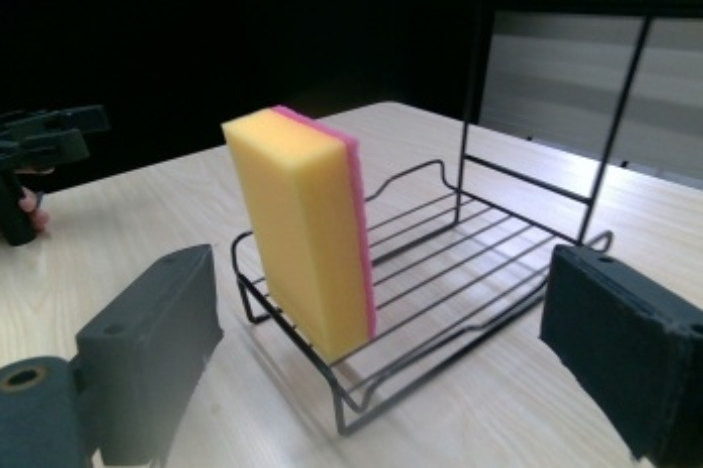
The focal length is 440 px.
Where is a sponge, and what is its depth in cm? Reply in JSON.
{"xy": [295, 156], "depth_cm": 16.0}
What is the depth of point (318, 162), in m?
0.16
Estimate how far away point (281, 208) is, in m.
0.18
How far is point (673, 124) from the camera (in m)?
1.15
